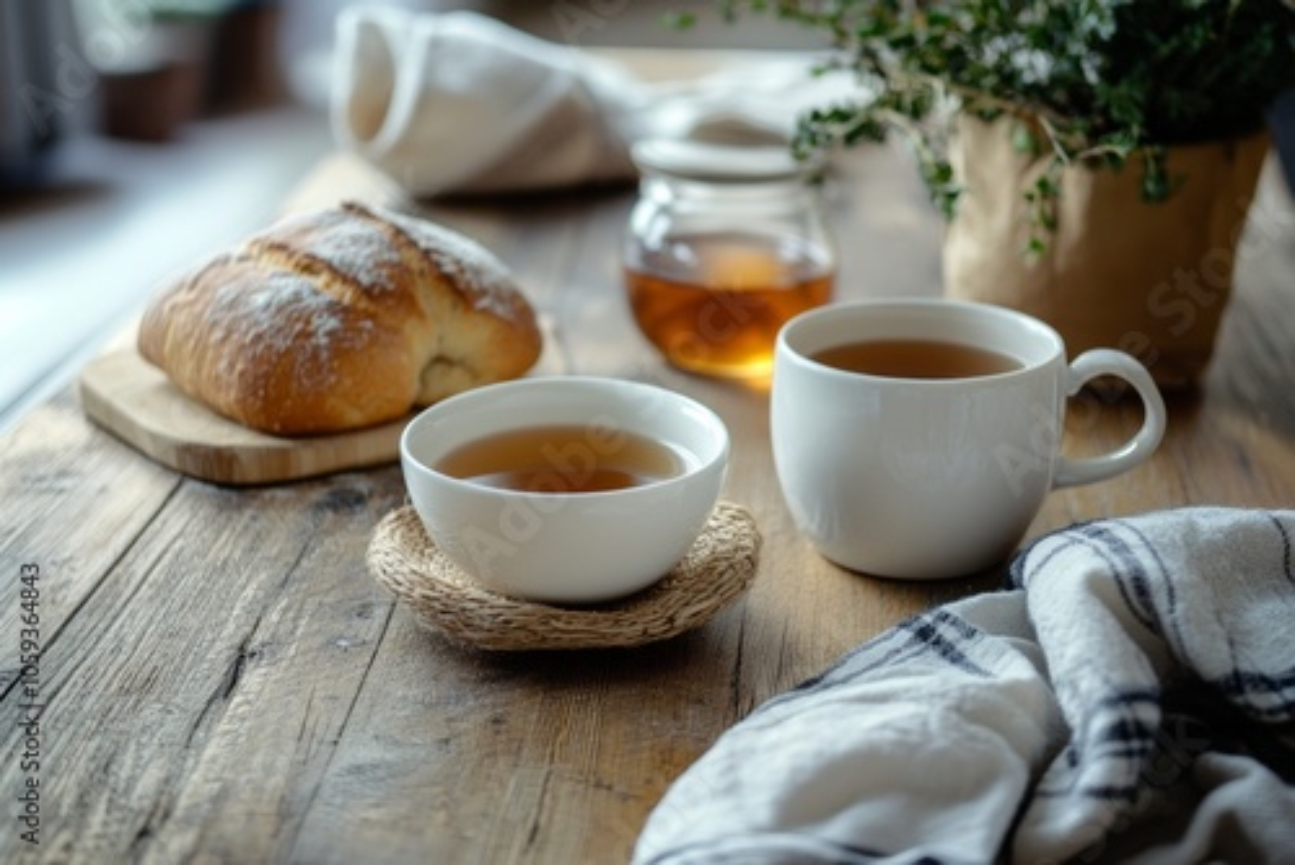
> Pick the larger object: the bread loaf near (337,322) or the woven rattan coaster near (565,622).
the bread loaf
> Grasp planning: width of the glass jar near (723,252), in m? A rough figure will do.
0.09 m
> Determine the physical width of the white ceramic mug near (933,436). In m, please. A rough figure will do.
0.13 m
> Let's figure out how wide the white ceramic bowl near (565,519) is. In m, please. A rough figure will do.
0.10 m
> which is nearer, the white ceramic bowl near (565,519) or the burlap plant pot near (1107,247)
the white ceramic bowl
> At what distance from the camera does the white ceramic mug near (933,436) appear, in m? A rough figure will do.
0.88 m
